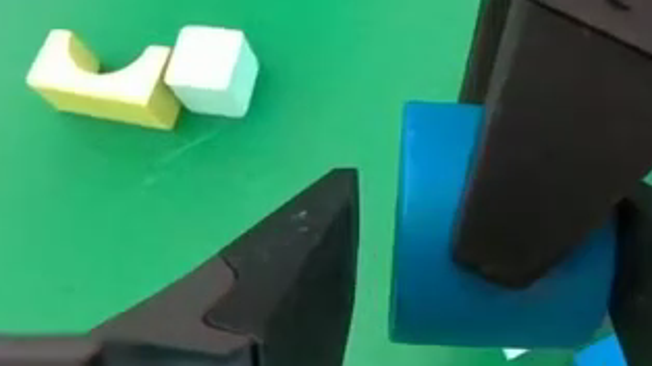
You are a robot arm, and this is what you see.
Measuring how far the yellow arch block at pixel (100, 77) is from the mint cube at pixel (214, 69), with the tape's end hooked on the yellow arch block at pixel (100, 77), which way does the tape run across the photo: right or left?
Right.
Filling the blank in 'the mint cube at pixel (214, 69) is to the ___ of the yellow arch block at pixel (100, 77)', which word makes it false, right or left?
Left.
